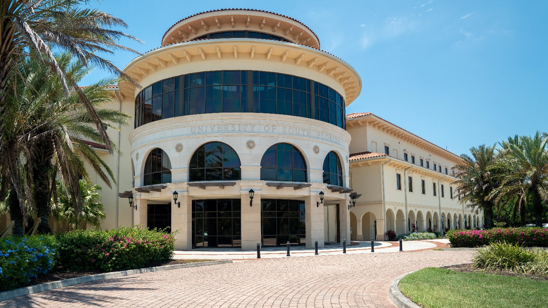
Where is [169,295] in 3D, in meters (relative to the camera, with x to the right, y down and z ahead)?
(-2.42, 3.29, 9.97)

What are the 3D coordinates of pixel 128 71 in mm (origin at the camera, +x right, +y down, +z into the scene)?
(-9754, -5506, 28719)

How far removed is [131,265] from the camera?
48.1 feet

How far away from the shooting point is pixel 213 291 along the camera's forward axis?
10469mm

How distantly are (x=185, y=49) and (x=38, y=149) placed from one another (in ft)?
37.3

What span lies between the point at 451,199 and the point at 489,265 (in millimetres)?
42223

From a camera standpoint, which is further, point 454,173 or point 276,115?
point 454,173

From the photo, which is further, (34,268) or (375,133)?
(375,133)

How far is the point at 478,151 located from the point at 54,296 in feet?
107

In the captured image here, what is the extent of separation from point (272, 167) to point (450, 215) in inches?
1427

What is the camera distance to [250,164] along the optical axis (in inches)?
984

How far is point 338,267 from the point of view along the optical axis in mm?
15742

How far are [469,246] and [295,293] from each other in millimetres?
17870

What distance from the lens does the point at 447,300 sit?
8234 mm

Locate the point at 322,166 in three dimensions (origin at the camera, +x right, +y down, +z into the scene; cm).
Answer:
(305, 81, 2722)

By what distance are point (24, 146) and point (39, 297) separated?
7128 mm

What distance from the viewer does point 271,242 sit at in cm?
2675

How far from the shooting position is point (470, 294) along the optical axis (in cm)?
890

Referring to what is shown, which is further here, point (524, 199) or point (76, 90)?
point (524, 199)

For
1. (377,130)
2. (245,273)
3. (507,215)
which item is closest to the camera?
(245,273)

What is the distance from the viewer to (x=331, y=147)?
92.8 feet

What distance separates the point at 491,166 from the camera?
30.9 metres

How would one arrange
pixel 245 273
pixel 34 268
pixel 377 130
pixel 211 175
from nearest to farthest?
pixel 34 268 → pixel 245 273 → pixel 211 175 → pixel 377 130
